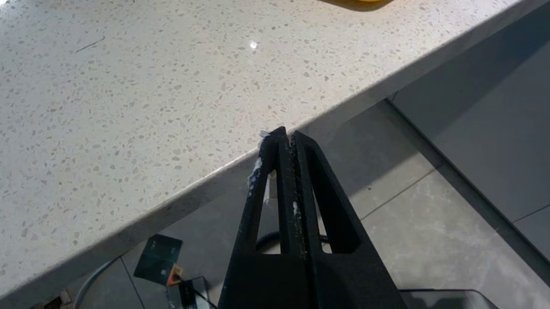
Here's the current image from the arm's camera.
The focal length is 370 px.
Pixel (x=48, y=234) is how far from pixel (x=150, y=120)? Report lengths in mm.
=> 99 millimeters
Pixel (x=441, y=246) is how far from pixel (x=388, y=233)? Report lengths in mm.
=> 153 millimeters
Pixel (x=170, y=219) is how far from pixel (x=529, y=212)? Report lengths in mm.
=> 1003 millimeters
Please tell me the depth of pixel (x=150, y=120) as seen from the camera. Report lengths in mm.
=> Close to 261 millimeters.
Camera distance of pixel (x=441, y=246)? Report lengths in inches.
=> Estimated at 42.7 inches.
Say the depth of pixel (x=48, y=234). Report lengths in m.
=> Its depth is about 0.222 meters.
